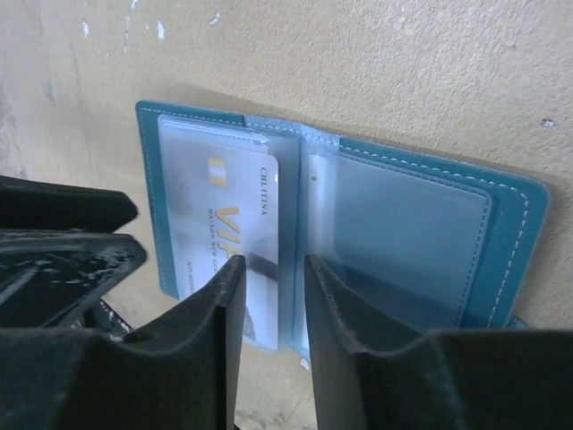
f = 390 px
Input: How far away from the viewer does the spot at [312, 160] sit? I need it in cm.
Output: 13.4cm
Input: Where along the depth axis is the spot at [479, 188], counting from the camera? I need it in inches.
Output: 4.0in
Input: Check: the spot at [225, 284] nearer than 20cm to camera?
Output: yes
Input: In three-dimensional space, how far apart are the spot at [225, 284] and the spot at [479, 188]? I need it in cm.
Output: 7.2cm
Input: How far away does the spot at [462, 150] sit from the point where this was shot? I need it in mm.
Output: 105mm
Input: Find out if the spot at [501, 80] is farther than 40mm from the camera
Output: yes
